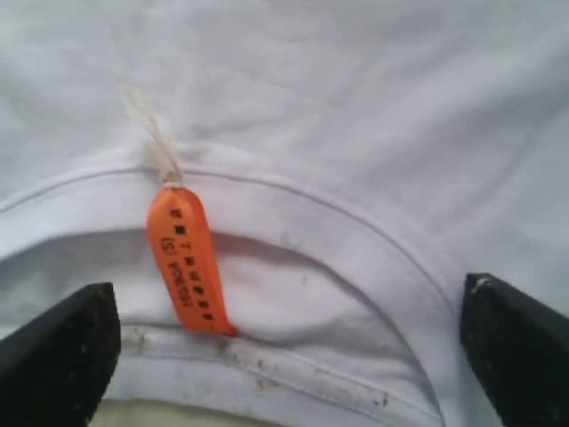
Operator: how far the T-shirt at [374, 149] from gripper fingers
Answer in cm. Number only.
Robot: 5.4
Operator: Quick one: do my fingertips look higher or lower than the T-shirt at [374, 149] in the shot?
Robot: Lower
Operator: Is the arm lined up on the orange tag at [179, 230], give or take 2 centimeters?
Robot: No
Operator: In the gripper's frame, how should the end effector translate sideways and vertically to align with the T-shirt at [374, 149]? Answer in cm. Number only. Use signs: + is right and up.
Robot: [2.6, 3.8]
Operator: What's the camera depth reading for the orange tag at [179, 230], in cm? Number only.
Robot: 12.2
